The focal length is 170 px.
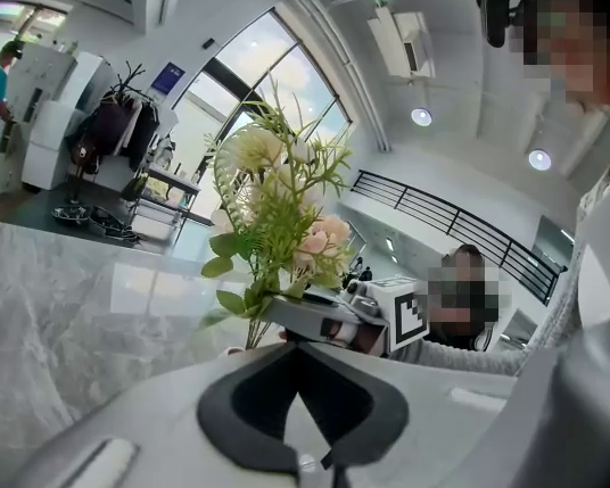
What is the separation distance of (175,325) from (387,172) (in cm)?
582.4

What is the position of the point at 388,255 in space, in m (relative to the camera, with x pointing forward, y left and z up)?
(6.237, -3.181, -0.398)

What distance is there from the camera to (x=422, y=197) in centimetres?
413.4

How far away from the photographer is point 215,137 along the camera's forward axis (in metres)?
2.655

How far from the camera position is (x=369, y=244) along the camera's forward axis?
669.5 cm

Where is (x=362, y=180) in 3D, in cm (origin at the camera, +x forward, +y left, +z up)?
(522.8, -181.5, 202.5)

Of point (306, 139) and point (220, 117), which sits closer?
point (220, 117)

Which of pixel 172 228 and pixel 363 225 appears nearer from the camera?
pixel 172 228

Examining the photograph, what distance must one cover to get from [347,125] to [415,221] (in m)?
3.246

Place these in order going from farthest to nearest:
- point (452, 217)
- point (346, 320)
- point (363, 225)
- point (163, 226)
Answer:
1. point (363, 225)
2. point (452, 217)
3. point (163, 226)
4. point (346, 320)

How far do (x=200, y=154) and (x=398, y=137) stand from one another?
5.662 metres

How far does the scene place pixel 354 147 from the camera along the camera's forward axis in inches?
183.68

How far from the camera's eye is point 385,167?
4.915m

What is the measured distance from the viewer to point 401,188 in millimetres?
4511

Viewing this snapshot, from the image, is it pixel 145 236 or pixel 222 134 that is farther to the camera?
pixel 222 134

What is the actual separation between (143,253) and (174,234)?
2.256 metres

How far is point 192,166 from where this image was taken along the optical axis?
262.0 centimetres

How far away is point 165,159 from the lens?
185.5 cm

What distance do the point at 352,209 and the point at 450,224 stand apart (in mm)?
2743

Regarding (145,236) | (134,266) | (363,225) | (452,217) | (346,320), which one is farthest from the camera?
(363,225)

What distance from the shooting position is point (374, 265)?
251.92 inches

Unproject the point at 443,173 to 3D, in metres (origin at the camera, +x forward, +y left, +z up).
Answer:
(3.934, -3.784, 1.990)

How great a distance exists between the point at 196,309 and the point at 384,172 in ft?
18.966
